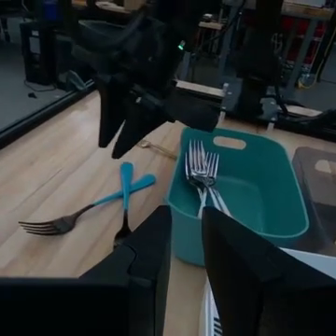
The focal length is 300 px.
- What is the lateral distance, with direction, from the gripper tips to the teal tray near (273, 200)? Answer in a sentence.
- The left-right offset of the teal tray near (273, 200) with respect to the end effector is 13.7cm to the right.
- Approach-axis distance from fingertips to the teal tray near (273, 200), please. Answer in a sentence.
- Projected onto the approach axis, the distance from the fingertips to the teal tray near (273, 200) comes to 27.1cm.
